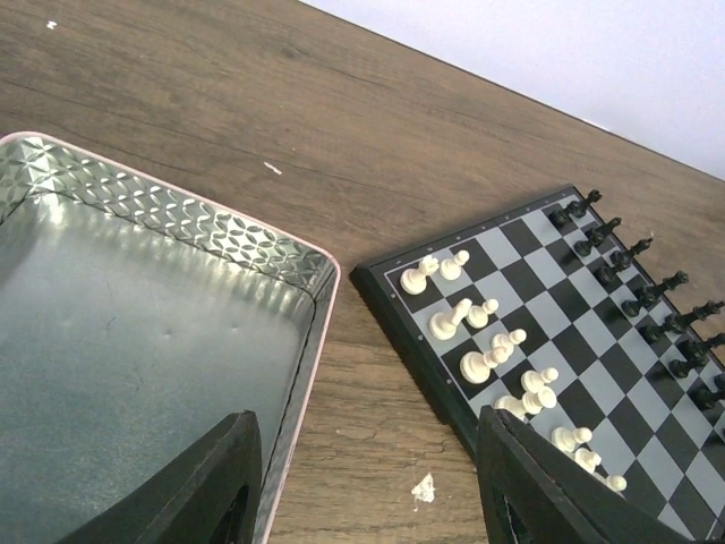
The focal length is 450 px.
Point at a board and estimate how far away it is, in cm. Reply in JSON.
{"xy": [617, 390], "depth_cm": 32.5}
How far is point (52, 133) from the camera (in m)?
0.268
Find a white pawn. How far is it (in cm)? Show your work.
Pixel: (477, 317)
Endpoints: (471, 326), (490, 299)
Size in the image = √((490 - 471)² + (326 - 299)²) = 33 px
Real size ≈ 2.3 cm
Distance from the camera = focal length · real size / size in the image = 450 · 2.3 / 33 = 31.4 cm
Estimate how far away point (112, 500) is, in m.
0.190
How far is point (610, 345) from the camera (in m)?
0.346
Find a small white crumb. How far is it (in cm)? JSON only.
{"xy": [424, 493], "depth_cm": 24.8}
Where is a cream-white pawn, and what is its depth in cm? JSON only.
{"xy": [444, 323], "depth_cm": 27.6}
